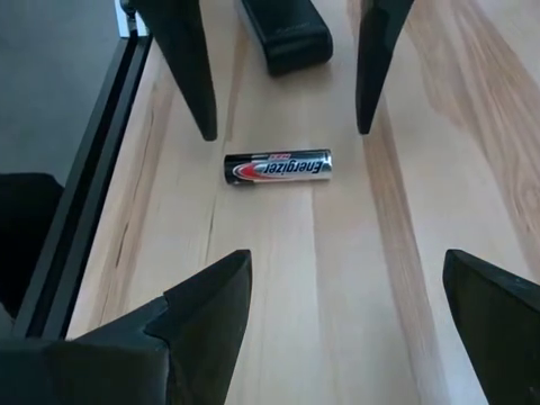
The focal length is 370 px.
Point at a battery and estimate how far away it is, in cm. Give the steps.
Pixel: (297, 164)
Opposite edges: (224, 170), (330, 163)
Size in the image = √((330 − 224)² + (170 − 163)²) = 106 px
Physical size ≈ 5.0 cm
Depth = focal length × physical size ÷ size in the image = 370 × 5.0 ÷ 106 = 17.5 cm
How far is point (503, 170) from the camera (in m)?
0.177
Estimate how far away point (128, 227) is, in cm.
16.7
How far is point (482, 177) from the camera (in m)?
0.175
